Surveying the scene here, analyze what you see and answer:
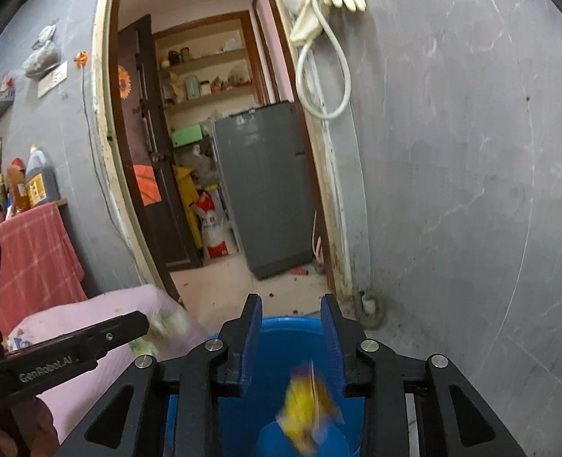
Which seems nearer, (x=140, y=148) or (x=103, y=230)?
(x=103, y=230)

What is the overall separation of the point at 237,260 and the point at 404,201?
119.2 cm

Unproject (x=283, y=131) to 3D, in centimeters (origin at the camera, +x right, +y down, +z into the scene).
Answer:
(0.8, -46.4, 106.4)

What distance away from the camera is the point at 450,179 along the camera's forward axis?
0.399 metres

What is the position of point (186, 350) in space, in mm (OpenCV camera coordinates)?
(-155, 194, 324)

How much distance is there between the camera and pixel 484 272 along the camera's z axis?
13.44 inches

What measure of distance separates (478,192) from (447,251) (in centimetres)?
17.5

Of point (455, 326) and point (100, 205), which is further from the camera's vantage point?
point (100, 205)

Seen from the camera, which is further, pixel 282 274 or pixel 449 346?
pixel 282 274

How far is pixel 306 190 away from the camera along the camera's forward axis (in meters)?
1.163

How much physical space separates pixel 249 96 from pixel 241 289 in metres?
1.587

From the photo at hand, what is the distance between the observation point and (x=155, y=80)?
124.1 cm

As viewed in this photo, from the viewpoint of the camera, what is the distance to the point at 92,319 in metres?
0.253

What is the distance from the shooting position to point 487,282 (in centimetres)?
33.4

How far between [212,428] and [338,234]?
2.746ft

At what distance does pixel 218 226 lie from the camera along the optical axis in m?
1.633

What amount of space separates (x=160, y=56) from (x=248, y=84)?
0.891 meters

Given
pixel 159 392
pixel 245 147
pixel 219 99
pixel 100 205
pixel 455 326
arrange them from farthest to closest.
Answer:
1. pixel 219 99
2. pixel 245 147
3. pixel 100 205
4. pixel 455 326
5. pixel 159 392

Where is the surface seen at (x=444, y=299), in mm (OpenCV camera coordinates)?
(419, 179, 482)

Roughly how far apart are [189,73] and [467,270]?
226.5 centimetres

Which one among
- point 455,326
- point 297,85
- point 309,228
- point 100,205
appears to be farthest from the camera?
point 309,228

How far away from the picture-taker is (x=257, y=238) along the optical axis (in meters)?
1.169

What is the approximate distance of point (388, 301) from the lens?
792 mm
